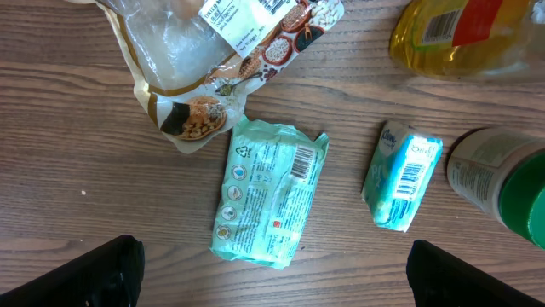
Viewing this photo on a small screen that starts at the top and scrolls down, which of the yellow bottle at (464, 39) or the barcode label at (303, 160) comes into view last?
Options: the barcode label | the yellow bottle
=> the barcode label
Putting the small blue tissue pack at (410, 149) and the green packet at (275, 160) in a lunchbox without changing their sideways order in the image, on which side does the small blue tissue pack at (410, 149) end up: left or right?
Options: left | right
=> right
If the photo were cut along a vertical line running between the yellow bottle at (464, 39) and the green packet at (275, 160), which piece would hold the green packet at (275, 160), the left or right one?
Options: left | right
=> left
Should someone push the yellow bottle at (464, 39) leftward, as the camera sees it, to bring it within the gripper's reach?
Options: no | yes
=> yes
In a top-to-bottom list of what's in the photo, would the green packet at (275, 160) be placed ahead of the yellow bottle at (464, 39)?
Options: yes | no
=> no
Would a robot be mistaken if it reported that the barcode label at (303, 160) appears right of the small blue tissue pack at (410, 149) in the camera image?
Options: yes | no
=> yes
